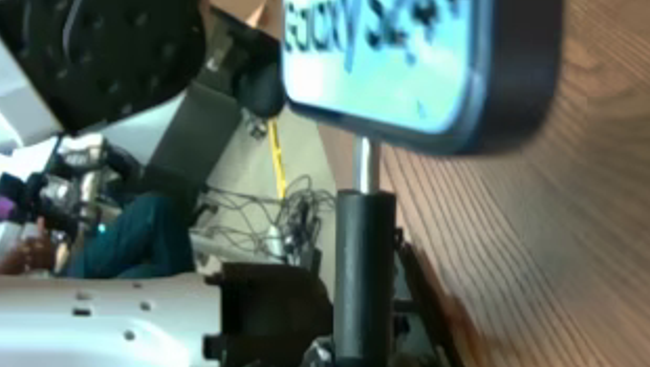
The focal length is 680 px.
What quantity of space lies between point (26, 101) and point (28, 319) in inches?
5.57

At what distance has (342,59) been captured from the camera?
83 millimetres

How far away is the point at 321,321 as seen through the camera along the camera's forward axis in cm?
37.2

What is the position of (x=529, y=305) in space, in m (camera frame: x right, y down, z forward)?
(0.126, 0.074, 0.414)

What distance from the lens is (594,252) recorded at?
1.248ft

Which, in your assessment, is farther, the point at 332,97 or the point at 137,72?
the point at 137,72

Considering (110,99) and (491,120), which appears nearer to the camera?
(491,120)

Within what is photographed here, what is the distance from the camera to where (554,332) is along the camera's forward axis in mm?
388

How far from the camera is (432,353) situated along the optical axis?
0.44 m

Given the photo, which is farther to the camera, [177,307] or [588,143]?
[588,143]

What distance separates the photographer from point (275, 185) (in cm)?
348.9

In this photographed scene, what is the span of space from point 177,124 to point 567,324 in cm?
362.6

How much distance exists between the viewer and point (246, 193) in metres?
3.61

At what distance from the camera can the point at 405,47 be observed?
2.49 inches

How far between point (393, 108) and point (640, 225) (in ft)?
1.10

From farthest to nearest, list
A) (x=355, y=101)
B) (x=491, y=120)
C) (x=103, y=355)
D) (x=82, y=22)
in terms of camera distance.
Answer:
(x=103, y=355), (x=82, y=22), (x=355, y=101), (x=491, y=120)

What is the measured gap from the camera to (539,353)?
1.290ft

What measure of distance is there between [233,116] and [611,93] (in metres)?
3.60

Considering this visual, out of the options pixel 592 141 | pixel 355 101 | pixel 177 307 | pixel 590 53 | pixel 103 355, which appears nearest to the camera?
pixel 355 101

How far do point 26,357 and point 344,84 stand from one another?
0.30 m

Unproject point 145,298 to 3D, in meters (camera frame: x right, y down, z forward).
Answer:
(-0.091, 0.058, 0.362)

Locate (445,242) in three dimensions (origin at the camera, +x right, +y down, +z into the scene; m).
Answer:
(0.092, 0.044, 0.517)

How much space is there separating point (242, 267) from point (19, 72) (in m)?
0.19
